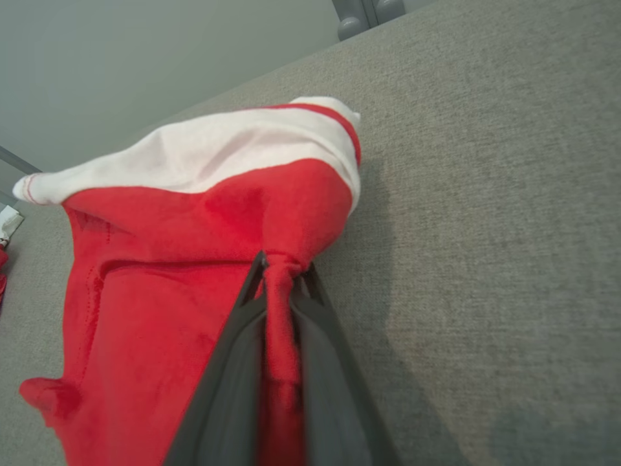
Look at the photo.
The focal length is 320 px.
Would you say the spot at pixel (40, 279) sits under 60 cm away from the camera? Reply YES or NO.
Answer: YES
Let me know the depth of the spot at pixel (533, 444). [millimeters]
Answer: about 94 mm
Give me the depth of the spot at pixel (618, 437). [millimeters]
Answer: about 88 mm
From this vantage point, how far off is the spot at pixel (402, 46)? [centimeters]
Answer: about 20.5 cm
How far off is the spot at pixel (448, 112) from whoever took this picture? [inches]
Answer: about 6.3 in
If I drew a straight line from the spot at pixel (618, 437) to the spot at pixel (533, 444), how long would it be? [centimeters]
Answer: about 2.0 cm
